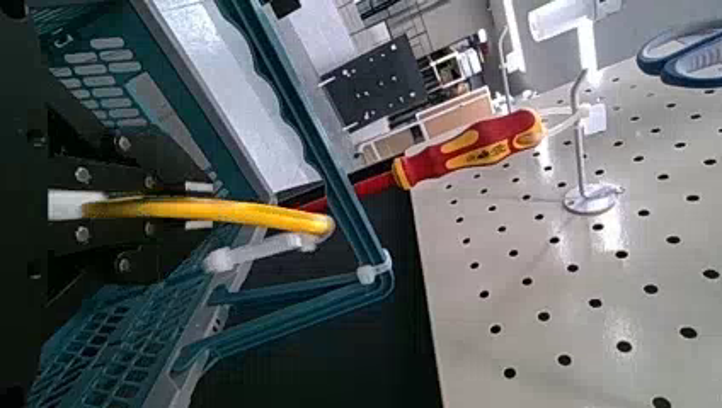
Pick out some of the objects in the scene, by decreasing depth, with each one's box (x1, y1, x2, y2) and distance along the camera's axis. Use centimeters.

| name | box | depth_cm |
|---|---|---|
| white metal hook stand | [564, 70, 623, 214] | 27.1 |
| red yellow screwdriver | [300, 109, 547, 212] | 23.6 |
| teal plastic basket | [29, 0, 393, 408] | 22.8 |
| blue scissors | [637, 19, 722, 88] | 20.4 |

